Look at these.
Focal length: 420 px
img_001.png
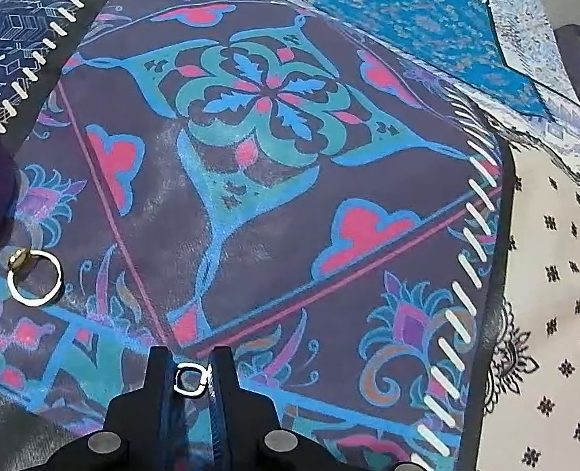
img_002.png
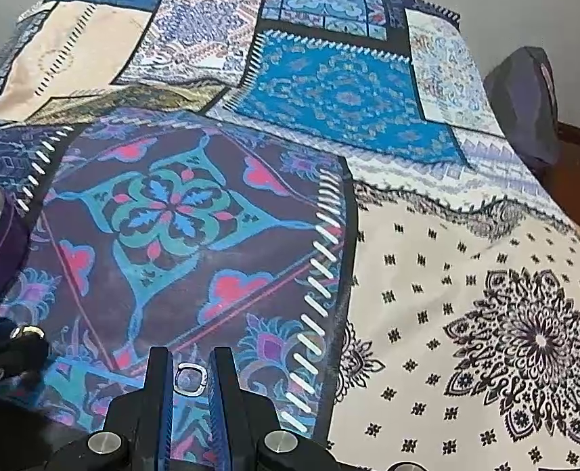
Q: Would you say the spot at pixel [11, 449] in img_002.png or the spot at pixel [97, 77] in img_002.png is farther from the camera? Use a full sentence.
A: Of the spot at pixel [11, 449] in img_002.png and the spot at pixel [97, 77] in img_002.png, the camera is farther from the spot at pixel [97, 77] in img_002.png.
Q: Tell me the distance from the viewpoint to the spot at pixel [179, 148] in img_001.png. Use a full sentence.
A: As far as I can tell, the spot at pixel [179, 148] in img_001.png is 138mm from the camera.
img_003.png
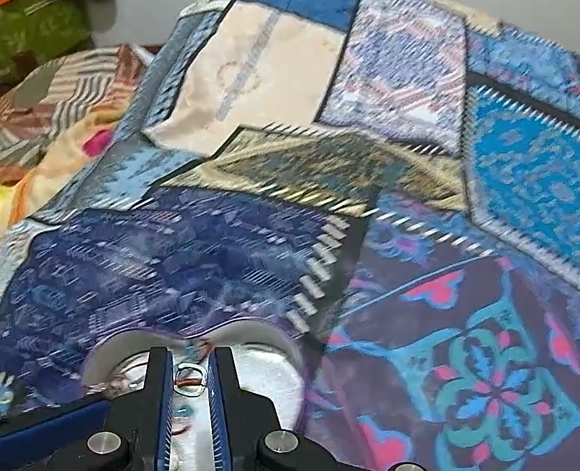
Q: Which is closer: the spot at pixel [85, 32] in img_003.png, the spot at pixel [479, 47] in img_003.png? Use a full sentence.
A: Looking at the spot at pixel [85, 32] in img_003.png and the spot at pixel [479, 47] in img_003.png, what sits nearer the lens is the spot at pixel [479, 47] in img_003.png.
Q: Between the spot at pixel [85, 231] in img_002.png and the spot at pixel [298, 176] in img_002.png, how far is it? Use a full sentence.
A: Between the spot at pixel [298, 176] in img_002.png and the spot at pixel [85, 231] in img_002.png, the distance is 138mm.
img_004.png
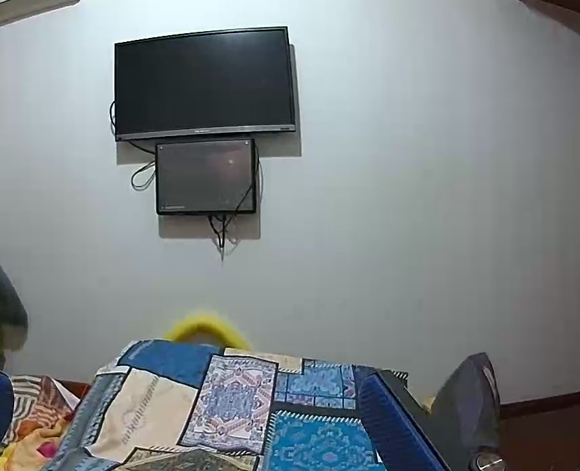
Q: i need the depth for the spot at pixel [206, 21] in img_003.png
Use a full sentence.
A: Seen from the camera, the spot at pixel [206, 21] in img_003.png lies at a depth of 511mm.
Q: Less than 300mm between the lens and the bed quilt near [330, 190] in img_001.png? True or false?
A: True
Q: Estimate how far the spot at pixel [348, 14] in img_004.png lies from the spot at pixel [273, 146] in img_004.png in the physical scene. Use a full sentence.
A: Measured point to point, the spot at pixel [273, 146] in img_004.png and the spot at pixel [348, 14] in img_004.png are 684mm apart.
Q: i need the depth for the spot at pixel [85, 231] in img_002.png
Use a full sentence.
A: The range from the camera to the spot at pixel [85, 231] in img_002.png is 222mm.
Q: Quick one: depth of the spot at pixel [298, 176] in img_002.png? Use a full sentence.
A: Relative to the camera, the spot at pixel [298, 176] in img_002.png sits at a depth of 272mm.
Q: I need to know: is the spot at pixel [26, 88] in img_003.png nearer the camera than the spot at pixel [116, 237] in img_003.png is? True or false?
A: False
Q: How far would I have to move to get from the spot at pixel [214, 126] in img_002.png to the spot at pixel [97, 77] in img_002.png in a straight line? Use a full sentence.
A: distance from the spot at pixel [214, 126] in img_002.png to the spot at pixel [97, 77] in img_002.png is roughly 299mm
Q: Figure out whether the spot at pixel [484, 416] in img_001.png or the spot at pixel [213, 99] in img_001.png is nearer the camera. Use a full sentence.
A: Looking at the spot at pixel [213, 99] in img_001.png and the spot at pixel [484, 416] in img_001.png, what sits nearer the lens is the spot at pixel [484, 416] in img_001.png.
